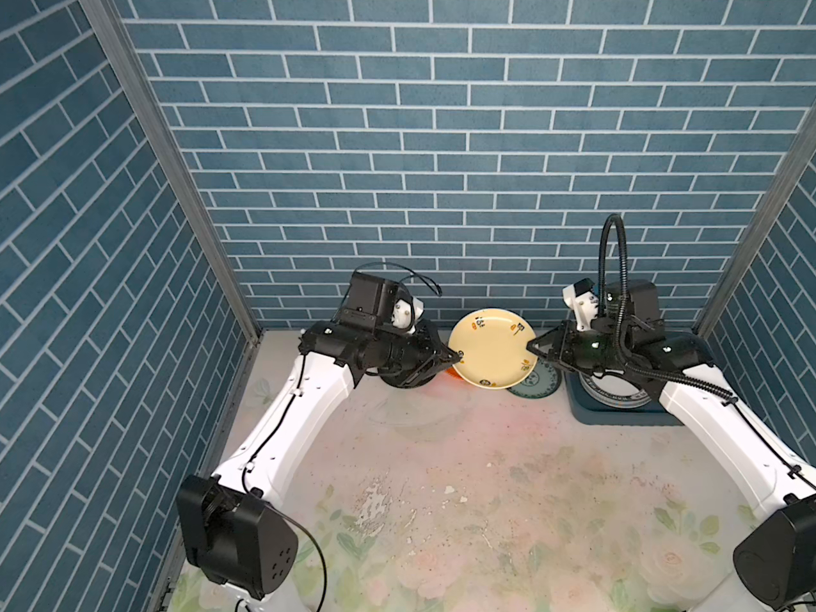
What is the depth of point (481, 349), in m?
0.81
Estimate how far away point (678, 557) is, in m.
0.87
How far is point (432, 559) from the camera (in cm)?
86.7
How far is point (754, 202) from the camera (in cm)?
101.0
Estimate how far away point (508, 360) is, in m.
0.81
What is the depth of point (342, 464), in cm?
99.9
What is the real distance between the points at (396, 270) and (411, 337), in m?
0.48
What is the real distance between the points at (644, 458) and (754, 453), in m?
0.54
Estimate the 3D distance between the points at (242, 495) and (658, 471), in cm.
83.1
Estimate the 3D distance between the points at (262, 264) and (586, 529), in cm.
94.4
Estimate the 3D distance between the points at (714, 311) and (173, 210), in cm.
126.9
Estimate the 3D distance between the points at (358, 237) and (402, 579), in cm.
73.1
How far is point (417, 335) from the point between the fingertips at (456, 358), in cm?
10.1
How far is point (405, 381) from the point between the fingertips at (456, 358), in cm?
10.4
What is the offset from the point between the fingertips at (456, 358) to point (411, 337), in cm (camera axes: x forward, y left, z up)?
-8.7, 6.6, 2.8
